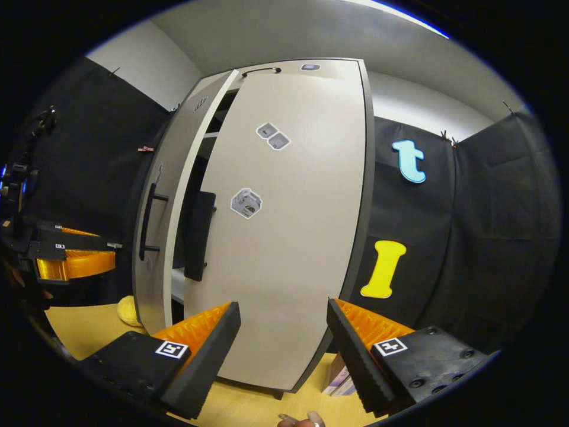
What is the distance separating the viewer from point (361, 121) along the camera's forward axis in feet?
0.939

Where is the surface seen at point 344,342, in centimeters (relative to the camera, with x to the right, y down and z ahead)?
(3.8, 9.0, 8.6)

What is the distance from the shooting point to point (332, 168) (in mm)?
290

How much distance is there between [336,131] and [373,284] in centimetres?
75.7

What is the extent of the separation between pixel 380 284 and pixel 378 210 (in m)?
0.388

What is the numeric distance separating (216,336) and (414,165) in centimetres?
103.1

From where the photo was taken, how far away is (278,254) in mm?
293

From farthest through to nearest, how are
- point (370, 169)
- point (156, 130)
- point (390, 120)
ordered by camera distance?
1. point (156, 130)
2. point (390, 120)
3. point (370, 169)

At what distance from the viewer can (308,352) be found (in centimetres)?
25.2

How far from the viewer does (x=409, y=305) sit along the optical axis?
2.189 feet

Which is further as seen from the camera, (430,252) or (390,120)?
(390,120)

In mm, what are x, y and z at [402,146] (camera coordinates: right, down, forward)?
(614, -395, 784)

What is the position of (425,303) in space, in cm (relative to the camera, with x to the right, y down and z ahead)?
(71.2, 49.9, 63.9)

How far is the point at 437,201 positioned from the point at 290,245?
860mm

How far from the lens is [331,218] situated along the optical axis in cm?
28.2

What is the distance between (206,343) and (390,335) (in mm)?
103

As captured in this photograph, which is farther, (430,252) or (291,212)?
(430,252)

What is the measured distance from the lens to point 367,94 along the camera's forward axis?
28.7cm

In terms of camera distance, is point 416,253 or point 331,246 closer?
point 331,246

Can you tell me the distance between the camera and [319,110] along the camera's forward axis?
308mm

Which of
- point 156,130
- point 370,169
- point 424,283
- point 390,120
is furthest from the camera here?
point 156,130

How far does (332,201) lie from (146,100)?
1.428 metres

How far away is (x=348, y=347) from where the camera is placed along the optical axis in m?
0.079
